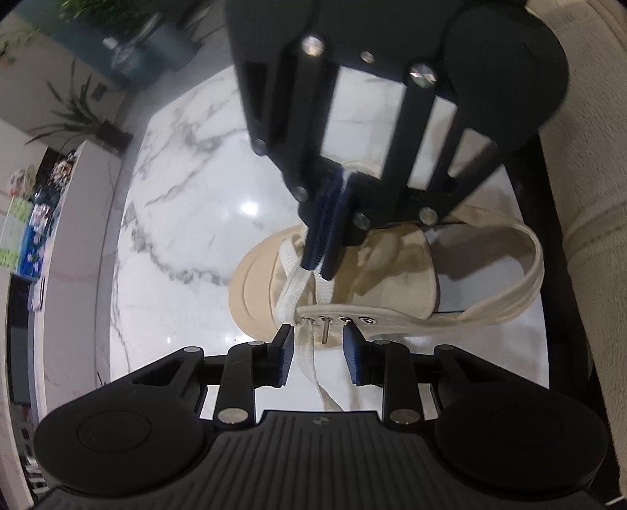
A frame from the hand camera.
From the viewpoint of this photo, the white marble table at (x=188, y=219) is 36.7 cm away.
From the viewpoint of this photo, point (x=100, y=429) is 4.0 cm away.
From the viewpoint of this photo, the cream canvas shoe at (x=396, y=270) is 18.9 cm away.
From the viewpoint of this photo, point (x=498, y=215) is 14.1 cm away.
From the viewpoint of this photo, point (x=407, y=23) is 6.7 cm away.
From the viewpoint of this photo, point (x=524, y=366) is 18.0 cm away.
